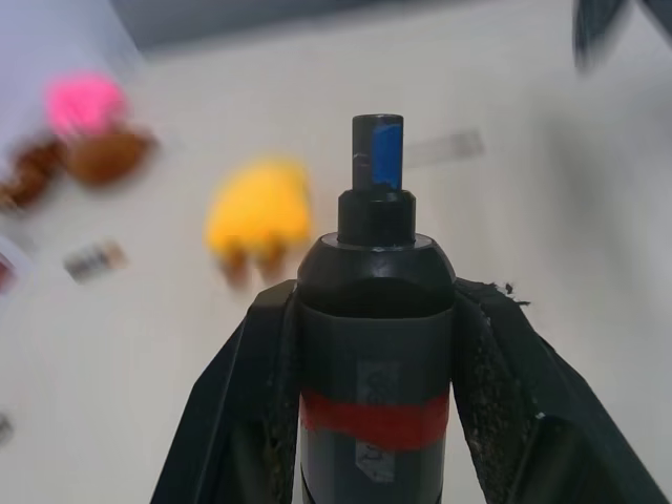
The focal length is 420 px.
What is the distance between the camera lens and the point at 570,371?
64mm

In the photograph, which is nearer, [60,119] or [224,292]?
[224,292]

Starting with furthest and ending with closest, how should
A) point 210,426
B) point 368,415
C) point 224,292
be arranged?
point 224,292
point 368,415
point 210,426

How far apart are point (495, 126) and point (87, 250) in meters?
0.393

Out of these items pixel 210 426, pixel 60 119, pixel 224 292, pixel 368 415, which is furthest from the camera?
pixel 60 119

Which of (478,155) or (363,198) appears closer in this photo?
(363,198)

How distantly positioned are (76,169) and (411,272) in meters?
0.484

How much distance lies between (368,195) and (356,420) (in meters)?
0.045

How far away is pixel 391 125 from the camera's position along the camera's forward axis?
3.25 inches

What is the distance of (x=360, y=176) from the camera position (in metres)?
0.086

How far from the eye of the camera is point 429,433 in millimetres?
85

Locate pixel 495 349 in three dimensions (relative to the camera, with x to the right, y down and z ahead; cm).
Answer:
(2.7, 1.6, 6.8)

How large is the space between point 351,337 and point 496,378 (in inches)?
1.04

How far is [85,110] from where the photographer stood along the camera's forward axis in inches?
20.84

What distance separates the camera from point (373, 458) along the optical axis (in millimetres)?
83

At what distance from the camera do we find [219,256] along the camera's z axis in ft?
1.028

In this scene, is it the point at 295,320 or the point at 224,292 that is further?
the point at 224,292

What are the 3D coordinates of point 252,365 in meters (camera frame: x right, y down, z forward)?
(-0.013, 0.018, 0.067)

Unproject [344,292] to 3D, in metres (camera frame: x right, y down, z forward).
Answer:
(0.002, 0.008, 0.080)

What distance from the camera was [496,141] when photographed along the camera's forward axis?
1.180ft

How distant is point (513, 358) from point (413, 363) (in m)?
0.020

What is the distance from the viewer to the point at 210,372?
6.9cm

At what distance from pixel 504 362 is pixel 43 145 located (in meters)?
0.582
